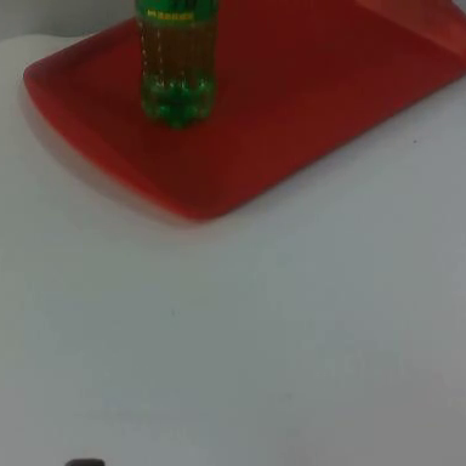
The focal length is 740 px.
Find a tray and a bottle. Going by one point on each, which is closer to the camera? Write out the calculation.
Tray: at (311, 72), depth ≈ 67.5 cm
Bottle: at (176, 27), depth ≈ 56.0 cm
Compare the depths: 56.0 < 67.5
Answer: bottle
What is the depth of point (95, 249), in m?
0.549
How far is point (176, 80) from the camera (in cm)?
60.3
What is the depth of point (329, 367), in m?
0.470
